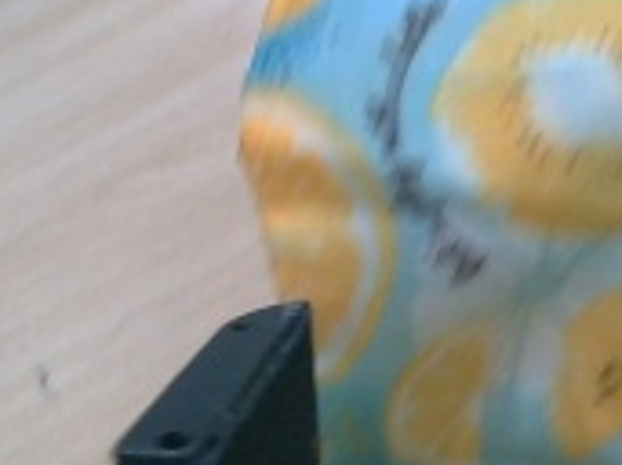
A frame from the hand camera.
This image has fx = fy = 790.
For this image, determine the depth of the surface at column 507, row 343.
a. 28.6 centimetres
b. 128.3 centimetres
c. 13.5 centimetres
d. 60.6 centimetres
c.
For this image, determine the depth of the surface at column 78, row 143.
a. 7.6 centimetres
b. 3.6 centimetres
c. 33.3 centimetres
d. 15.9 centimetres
c.
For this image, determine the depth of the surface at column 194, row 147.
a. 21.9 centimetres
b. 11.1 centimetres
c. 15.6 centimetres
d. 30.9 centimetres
d.
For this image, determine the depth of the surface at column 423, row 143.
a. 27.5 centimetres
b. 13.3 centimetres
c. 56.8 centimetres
b.
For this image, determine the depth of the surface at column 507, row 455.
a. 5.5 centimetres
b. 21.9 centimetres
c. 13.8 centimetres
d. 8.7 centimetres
c.
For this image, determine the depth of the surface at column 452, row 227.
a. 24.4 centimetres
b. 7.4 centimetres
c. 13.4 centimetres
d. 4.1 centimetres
c.
